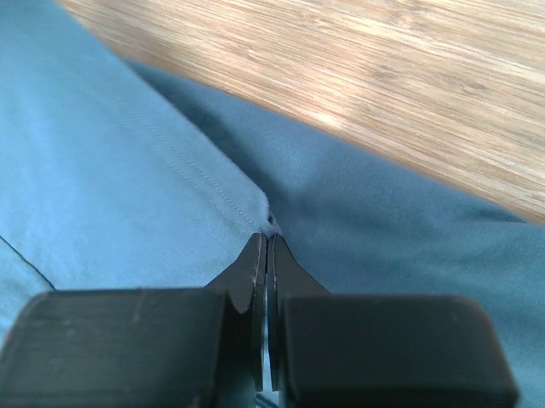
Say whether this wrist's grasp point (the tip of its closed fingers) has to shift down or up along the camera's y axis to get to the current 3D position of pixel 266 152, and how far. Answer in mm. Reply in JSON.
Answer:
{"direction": "up", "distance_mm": 43}

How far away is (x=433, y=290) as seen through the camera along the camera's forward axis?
5.65 inches

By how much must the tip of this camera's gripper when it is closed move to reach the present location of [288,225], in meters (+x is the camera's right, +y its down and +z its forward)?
(0.010, -0.007, 0.018)

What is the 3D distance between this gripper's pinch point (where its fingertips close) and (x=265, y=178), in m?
0.035

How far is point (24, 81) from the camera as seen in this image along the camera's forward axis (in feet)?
0.703

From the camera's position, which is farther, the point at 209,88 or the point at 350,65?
the point at 209,88

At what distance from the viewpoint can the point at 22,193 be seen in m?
0.231

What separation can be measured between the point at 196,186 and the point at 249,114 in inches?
1.99

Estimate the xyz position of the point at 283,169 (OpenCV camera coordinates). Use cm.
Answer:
(0.5, -1.6, 16.0)

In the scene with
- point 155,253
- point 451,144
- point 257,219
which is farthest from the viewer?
point 155,253

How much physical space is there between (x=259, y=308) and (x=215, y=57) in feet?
0.468

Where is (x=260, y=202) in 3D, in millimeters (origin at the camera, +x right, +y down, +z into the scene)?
(-7, 0, 164)

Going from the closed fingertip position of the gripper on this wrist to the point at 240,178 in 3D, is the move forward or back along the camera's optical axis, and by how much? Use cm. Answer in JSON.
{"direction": "forward", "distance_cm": 2.1}

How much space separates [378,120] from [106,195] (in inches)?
6.56

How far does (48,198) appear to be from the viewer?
0.739 feet

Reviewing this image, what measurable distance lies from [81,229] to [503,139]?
23.8 cm

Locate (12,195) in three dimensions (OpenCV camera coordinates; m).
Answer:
(-0.185, -0.005, 0.233)

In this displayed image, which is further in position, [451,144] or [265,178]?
[265,178]

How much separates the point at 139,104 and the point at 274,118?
0.084 metres

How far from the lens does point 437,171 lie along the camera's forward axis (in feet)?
0.462

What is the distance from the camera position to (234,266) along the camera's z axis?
0.103 meters

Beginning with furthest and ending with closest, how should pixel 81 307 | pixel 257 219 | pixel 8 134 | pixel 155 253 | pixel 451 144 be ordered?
pixel 8 134
pixel 155 253
pixel 257 219
pixel 451 144
pixel 81 307

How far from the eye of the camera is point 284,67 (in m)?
0.160

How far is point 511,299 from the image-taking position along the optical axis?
130 mm

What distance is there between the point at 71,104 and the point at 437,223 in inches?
8.65

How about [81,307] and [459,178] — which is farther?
[459,178]

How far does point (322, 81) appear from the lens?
155 mm
